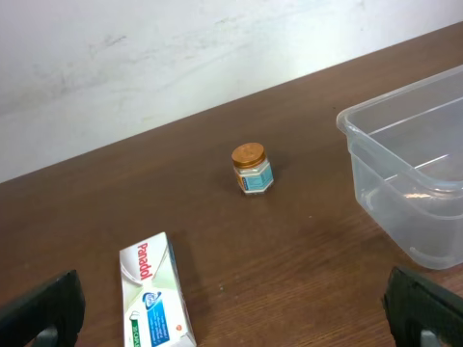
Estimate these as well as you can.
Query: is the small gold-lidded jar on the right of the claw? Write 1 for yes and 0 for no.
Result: 1
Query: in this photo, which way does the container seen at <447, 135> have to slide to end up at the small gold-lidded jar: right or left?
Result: left
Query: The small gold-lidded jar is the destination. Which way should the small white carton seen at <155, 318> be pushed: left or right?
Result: right
